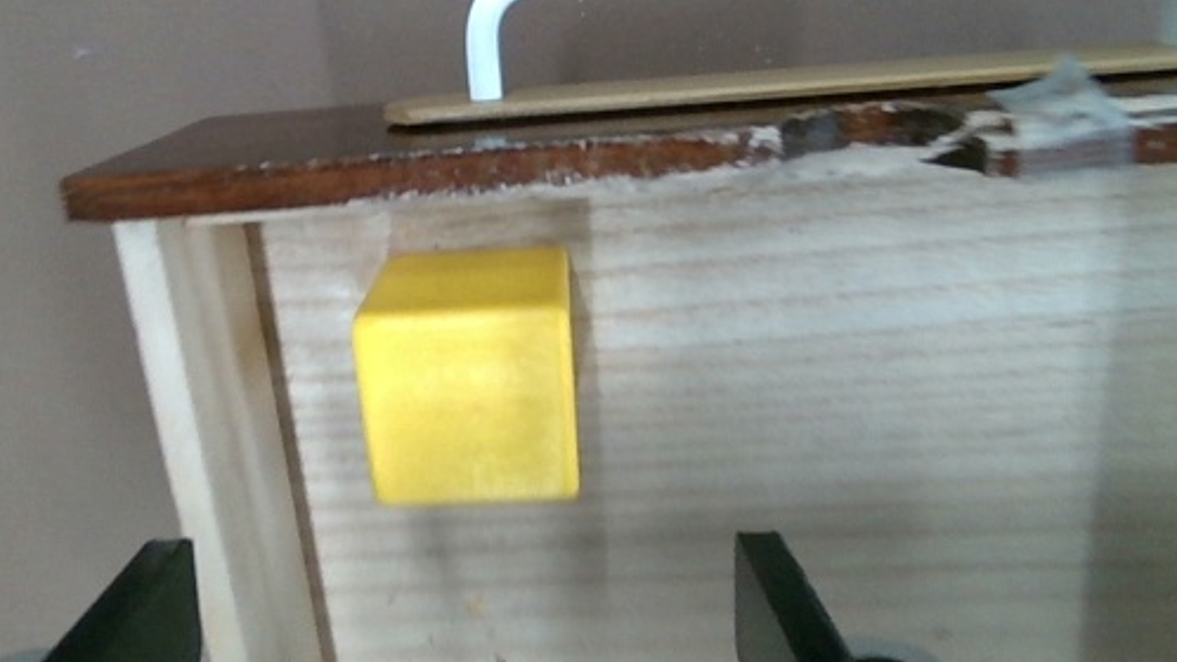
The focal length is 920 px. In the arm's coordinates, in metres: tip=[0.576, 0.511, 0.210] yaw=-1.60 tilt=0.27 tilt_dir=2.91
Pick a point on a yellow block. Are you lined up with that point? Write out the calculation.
Yellow block: at (462, 332)
Going straight down, the gripper lands at: (486, 426)
Gap right in the picture ≈ -0.005 m
Gap up in the picture ≈ 0.022 m
Picture right, in the arm's axes = (cos(yaw), sin(yaw)) = (cos(-1.60), sin(-1.60)) = (-0.029, -1.000)
Picture up, in the arm's axes = (-sin(yaw), cos(yaw)) = (1.000, -0.029)
Move = gap right * picture right + gap up * picture up = -0.005 * (-0.029, -1.000) + 0.022 * (1.000, -0.029) = (0.022, 0.004) m
Goal = tip + move = (0.576, 0.511) + (0.022, 0.004) = (0.598, 0.515) m
Length of the move = sqrt(0.022^2 + 0.004^2) = 0.022 m
Lined up (within 0.02 m)? 0.022 >= 0.02, so no
